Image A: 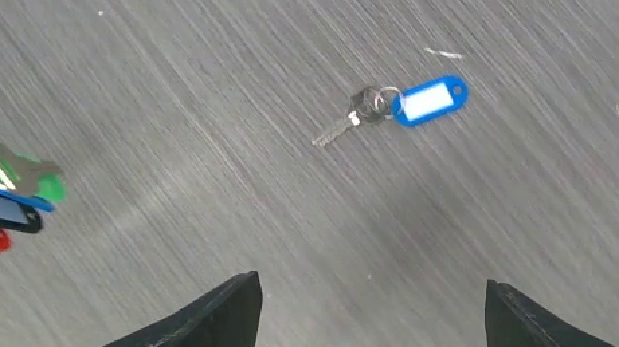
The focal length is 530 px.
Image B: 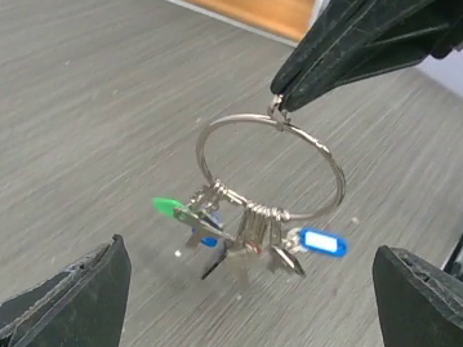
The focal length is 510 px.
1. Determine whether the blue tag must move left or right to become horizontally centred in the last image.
left
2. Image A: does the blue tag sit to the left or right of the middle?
right
